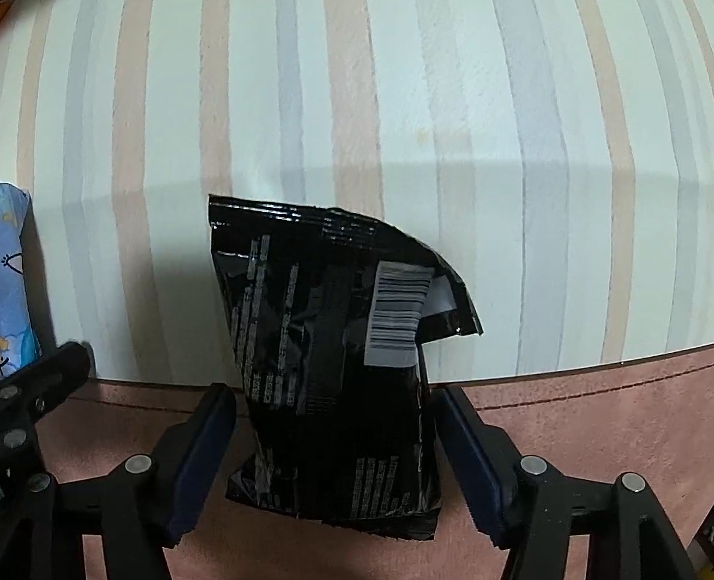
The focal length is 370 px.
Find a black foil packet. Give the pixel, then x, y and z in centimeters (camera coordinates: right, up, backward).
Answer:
[330, 366], at (-0.7, -2.1, -9.9)

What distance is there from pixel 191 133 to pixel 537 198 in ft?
0.406

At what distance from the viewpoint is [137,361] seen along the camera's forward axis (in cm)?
13.0

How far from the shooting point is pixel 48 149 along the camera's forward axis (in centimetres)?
11.3

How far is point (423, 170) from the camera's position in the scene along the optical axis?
0.380 feet

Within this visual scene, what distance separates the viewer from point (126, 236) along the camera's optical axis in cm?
12.1

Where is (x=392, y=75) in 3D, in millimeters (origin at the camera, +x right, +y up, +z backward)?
(13, 72, -109)

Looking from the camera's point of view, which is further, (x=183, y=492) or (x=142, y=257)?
(x=142, y=257)

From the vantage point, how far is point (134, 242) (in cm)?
12.1

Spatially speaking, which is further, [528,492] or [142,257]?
[142,257]

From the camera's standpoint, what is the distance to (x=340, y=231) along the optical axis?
0.094 meters

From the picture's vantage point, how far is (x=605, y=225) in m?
0.118

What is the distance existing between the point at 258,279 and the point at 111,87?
0.108 m

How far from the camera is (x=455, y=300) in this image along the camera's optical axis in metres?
0.105

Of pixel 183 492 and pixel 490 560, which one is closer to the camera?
pixel 183 492

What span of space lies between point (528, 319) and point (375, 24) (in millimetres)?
118

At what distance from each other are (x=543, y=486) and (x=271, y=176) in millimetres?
117

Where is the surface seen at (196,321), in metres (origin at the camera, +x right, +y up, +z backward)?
(-0.058, -0.011, -0.127)
